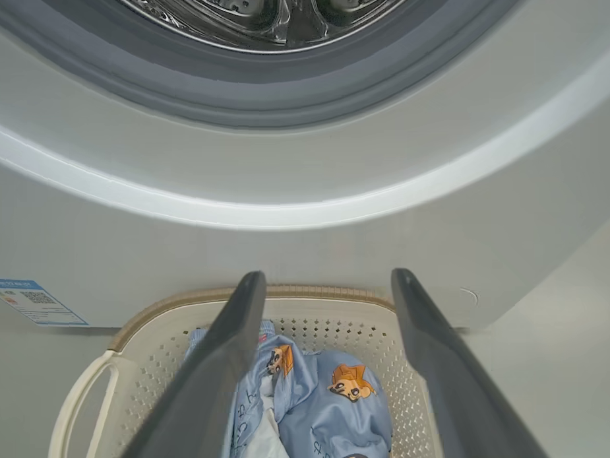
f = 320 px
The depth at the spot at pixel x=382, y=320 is 0.307 m.
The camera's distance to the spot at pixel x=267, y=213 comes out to 0.245 m.
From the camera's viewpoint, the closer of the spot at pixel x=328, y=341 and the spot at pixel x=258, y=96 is the spot at pixel x=258, y=96.
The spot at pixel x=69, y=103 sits 0.198 m from the camera.
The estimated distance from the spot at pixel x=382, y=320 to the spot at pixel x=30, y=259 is 0.336 m.
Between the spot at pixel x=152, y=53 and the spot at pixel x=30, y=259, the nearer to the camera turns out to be the spot at pixel x=152, y=53.
